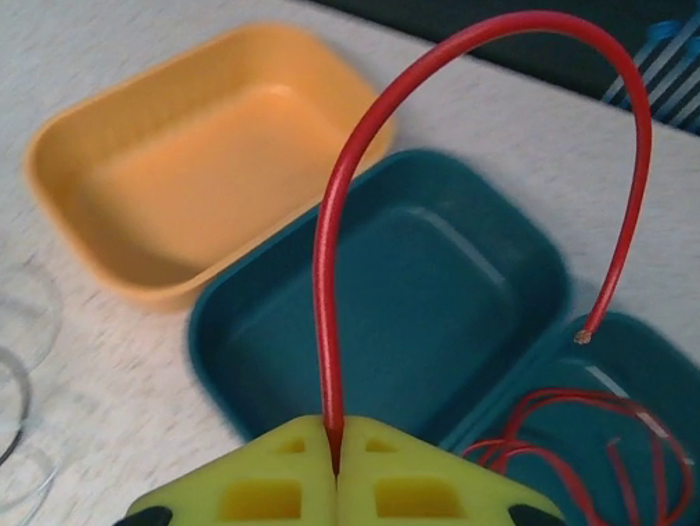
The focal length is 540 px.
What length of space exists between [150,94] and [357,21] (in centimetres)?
24.3

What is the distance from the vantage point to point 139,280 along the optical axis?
37.9 centimetres

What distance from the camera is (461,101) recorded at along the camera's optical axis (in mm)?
516

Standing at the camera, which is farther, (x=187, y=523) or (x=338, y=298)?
(x=338, y=298)

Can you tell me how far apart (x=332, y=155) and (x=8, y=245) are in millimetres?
258

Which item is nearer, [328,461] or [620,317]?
[328,461]

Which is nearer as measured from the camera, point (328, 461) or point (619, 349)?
point (328, 461)

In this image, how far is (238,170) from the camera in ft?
1.435

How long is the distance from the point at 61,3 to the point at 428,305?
0.435m

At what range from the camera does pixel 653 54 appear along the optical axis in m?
0.499

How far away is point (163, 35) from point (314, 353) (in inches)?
13.04

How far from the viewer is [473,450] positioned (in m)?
0.364

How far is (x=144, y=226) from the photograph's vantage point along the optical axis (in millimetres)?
401

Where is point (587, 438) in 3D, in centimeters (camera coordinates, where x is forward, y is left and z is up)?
(39.0, -16.7, -12.4)

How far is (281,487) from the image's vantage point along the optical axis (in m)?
0.072

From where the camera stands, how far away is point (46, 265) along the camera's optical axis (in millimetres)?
380

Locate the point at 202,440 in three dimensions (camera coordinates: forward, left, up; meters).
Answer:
(0.349, 0.095, -0.115)
